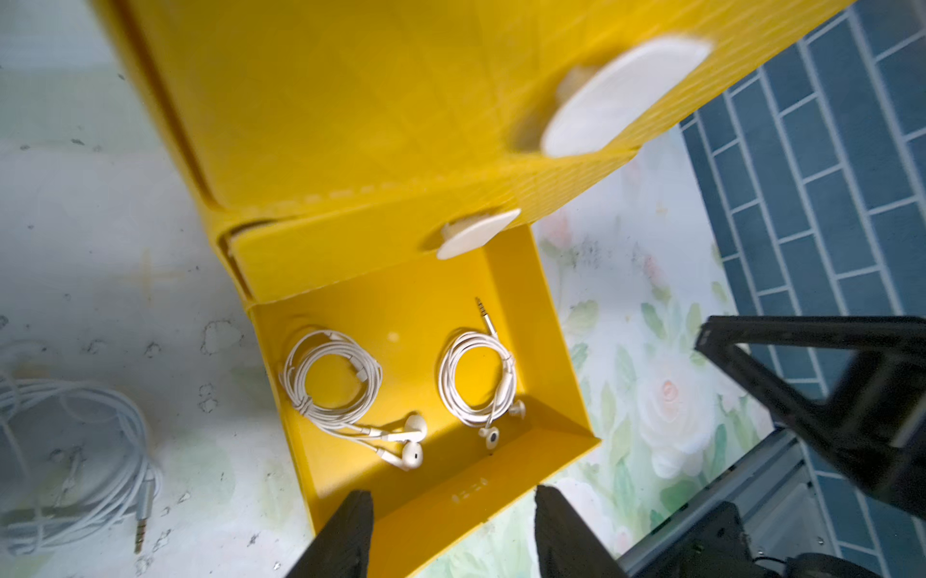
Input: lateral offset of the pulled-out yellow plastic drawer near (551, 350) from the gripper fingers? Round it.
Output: 7 centimetres to the right, more or less.
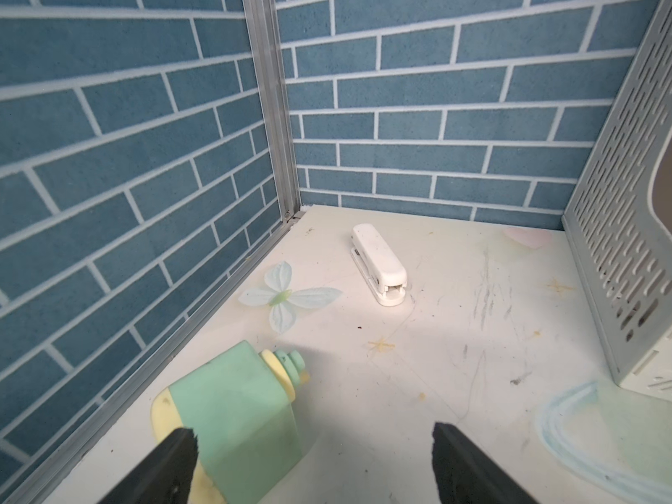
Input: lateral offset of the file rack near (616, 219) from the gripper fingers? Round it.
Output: 28 centimetres to the right, more or less.
